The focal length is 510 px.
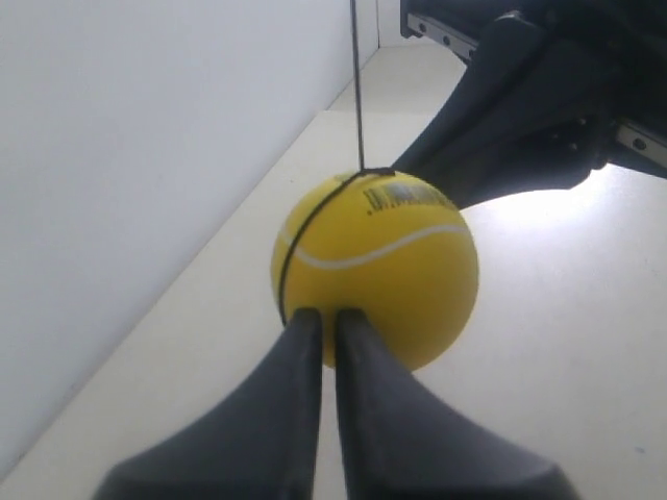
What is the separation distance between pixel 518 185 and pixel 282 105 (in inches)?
20.67

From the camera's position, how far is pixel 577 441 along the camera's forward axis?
0.298m

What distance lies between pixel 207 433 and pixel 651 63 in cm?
14.2

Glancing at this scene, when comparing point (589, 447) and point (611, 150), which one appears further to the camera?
point (589, 447)

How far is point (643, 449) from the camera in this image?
11.39 inches

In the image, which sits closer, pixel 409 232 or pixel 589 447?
pixel 409 232

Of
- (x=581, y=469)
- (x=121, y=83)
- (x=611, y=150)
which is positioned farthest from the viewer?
(x=121, y=83)

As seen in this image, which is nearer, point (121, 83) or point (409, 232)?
point (409, 232)

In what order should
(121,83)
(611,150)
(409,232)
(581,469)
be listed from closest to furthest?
(409,232) → (611,150) → (581,469) → (121,83)

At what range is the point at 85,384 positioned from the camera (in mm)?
380

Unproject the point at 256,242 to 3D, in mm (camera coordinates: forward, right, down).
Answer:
(520, -76, 15)

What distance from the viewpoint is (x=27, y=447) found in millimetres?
348

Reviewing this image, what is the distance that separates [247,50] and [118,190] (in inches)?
9.43

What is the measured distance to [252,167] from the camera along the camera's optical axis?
60.6 cm

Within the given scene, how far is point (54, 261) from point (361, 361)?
32.1 centimetres

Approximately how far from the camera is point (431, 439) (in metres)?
0.064

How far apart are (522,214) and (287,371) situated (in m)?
0.459

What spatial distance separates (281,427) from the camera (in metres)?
0.067

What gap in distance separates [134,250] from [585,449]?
34.9 centimetres

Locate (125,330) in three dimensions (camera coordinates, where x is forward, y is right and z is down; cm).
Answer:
(42.8, -17.1, 8.6)

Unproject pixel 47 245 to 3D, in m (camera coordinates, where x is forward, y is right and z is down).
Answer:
(0.339, -0.186, 0.012)

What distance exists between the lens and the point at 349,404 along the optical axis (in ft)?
0.263

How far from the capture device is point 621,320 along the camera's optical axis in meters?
0.372
